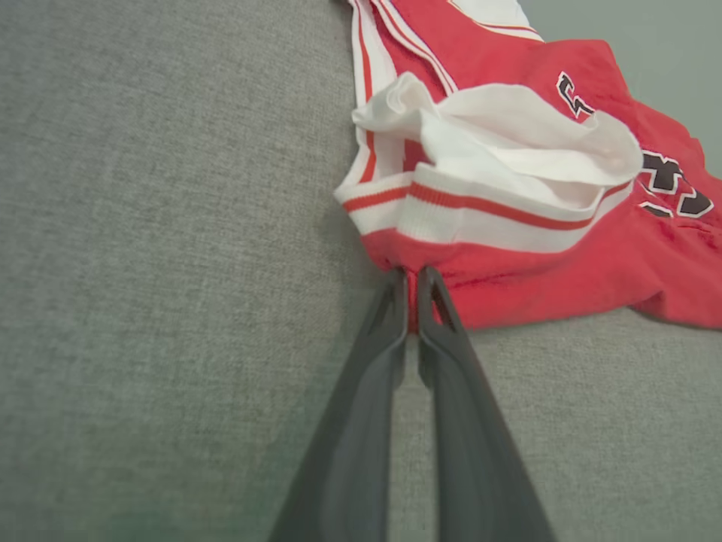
please estimate depth for pixel (248, 123)
13.6 cm

please estimate depth for pixel (189, 471)
9.2 cm

please estimate depth for pixel (6, 260)
9.4 cm

please estimate depth for pixel (448, 375)
7.0 cm

please estimate depth for pixel (524, 59)
22.9 cm

please estimate depth for pixel (616, 372)
15.6 cm

